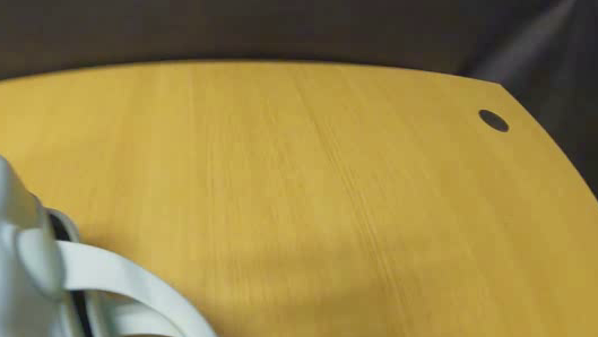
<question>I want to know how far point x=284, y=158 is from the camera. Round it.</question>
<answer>around 37 cm</answer>
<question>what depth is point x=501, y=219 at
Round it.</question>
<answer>around 36 cm</answer>
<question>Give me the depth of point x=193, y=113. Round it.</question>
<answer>around 40 cm</answer>
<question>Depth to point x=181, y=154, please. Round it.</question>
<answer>around 35 cm</answer>
